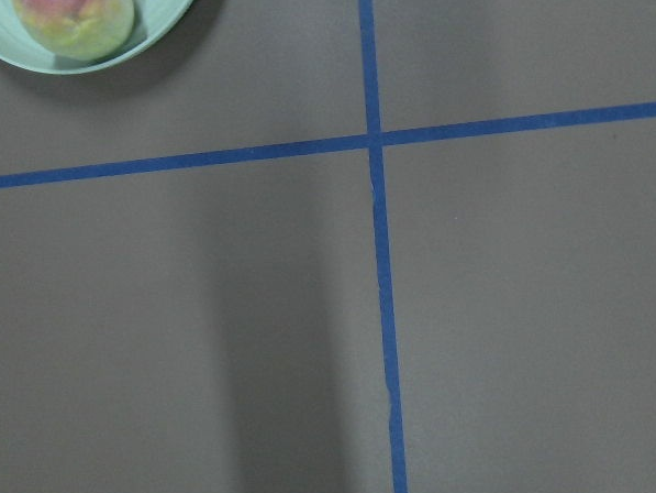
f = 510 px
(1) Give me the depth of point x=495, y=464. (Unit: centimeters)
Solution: 37.1 cm
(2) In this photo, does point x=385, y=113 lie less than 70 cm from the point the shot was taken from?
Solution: yes
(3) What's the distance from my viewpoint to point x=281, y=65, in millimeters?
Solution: 377 mm
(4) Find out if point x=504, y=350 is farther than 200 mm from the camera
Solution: yes
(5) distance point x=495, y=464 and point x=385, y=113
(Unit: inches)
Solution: 10.6 in
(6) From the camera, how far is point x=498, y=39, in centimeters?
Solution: 35.8 cm
